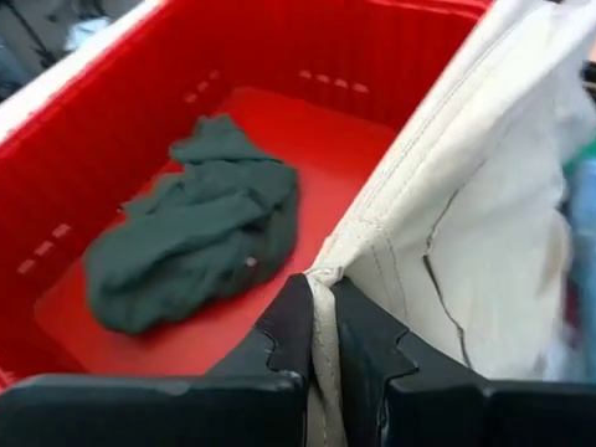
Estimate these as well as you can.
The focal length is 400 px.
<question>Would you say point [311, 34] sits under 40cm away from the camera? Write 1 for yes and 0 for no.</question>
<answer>0</answer>
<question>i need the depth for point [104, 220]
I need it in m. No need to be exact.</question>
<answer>~0.58m</answer>
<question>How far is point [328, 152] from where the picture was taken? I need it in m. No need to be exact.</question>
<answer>~0.62m</answer>
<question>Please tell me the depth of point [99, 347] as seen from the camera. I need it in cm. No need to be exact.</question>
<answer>~49cm</answer>
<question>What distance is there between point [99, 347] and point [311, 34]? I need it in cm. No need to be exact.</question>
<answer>~51cm</answer>
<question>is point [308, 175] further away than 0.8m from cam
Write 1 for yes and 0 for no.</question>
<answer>0</answer>
